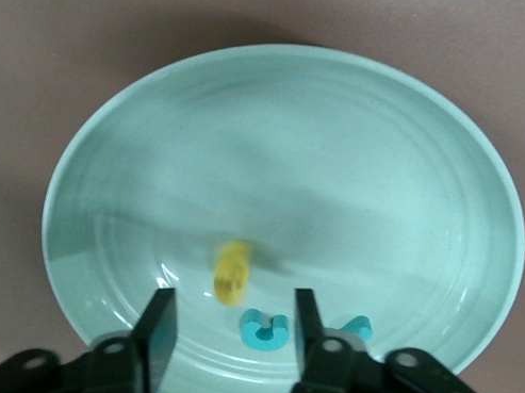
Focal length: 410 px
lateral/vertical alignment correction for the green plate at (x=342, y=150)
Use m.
right: 0.044 m / up: 0.063 m

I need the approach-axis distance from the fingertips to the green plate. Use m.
about 0.011 m

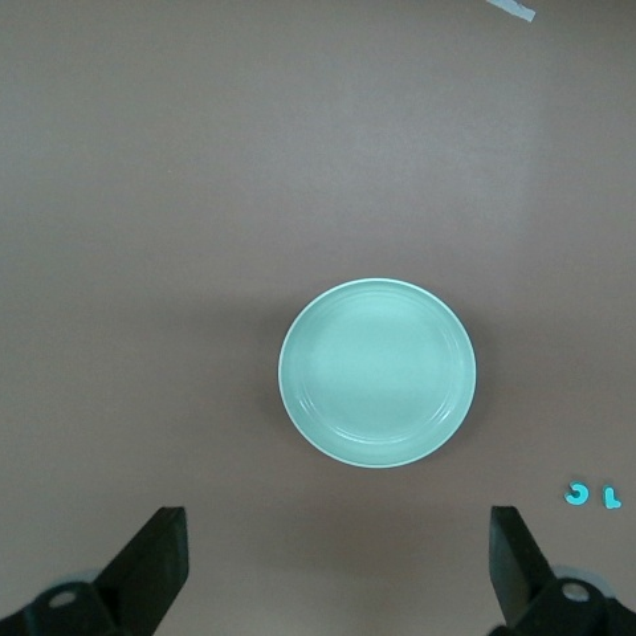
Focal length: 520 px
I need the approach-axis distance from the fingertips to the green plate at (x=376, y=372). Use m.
about 0.371 m

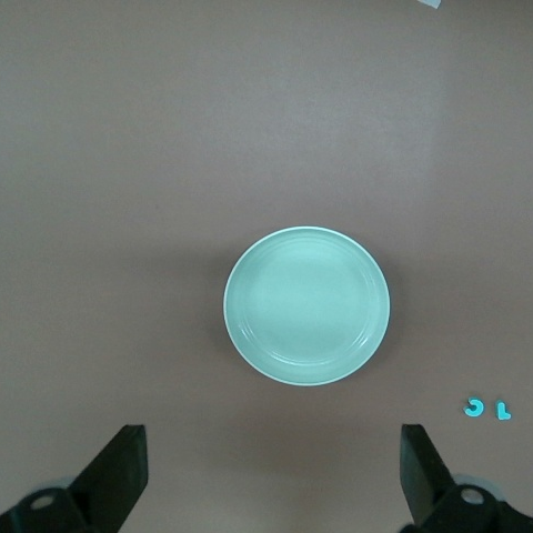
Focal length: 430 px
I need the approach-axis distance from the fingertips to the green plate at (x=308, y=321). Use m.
about 0.372 m

